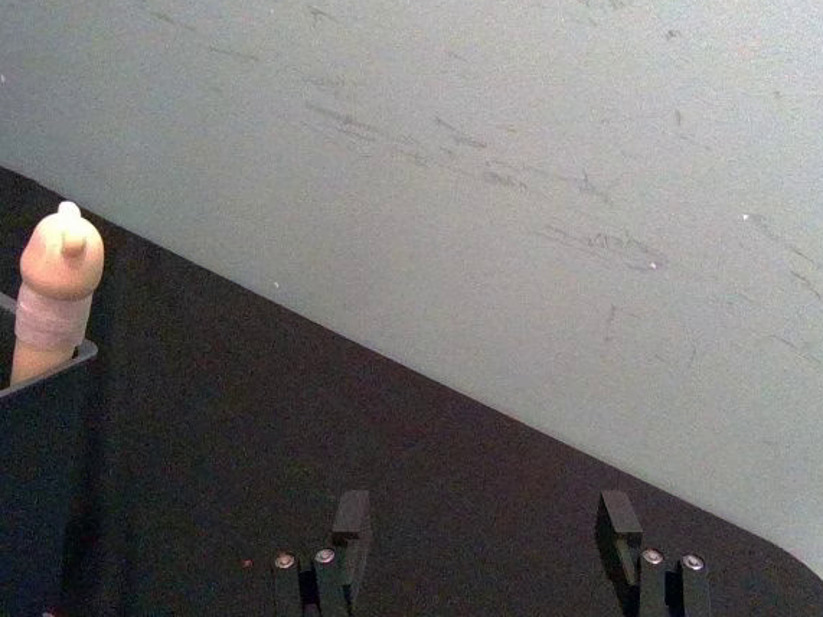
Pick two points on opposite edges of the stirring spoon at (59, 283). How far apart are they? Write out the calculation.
Actual size ≈ 4.6 cm
Edges: (52, 370), (67, 202)
Size in the image = √((67 - 52)² + (370 - 202)²) = 169 px
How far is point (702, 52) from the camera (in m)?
0.331
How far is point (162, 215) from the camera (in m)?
0.478
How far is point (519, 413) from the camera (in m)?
0.450
